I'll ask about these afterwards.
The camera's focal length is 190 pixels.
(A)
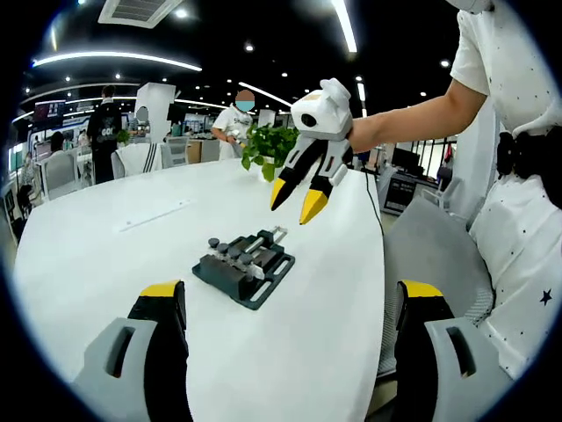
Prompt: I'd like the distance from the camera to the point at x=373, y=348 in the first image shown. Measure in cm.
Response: The point at x=373, y=348 in the first image shown sits 17.5 cm from the camera.

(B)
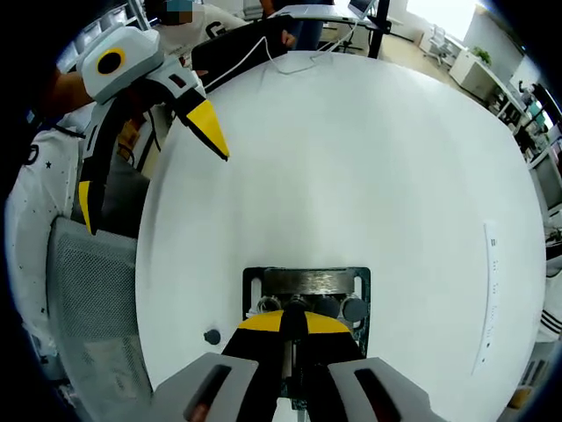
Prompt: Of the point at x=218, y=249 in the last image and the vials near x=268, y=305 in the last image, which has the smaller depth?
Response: Of the point at x=218, y=249 in the last image and the vials near x=268, y=305 in the last image, nearest the camera position is the vials near x=268, y=305 in the last image.

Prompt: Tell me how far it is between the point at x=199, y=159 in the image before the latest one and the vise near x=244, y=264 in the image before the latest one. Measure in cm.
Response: Going straight from the point at x=199, y=159 in the image before the latest one to the vise near x=244, y=264 in the image before the latest one covers 476.4 cm.

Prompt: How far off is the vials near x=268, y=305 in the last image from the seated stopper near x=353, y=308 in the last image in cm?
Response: In the real scene, the seated stopper near x=353, y=308 in the last image and the vials near x=268, y=305 in the last image are separated by 6.6 cm, point to point.

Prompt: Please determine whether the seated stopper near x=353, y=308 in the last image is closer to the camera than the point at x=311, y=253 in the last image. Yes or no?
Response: Yes.

